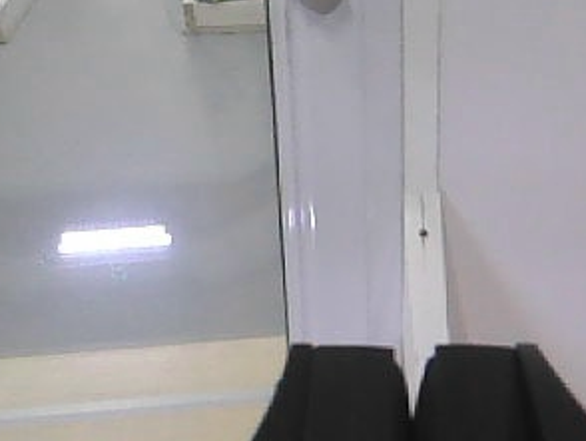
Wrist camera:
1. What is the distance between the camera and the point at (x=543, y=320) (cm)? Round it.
86 cm
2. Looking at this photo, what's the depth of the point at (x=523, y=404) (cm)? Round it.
10 cm
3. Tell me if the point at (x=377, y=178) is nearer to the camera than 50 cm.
No
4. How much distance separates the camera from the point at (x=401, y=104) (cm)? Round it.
75 cm
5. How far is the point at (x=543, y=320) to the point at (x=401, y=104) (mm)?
246 mm
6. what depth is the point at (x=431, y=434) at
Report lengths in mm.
96 mm
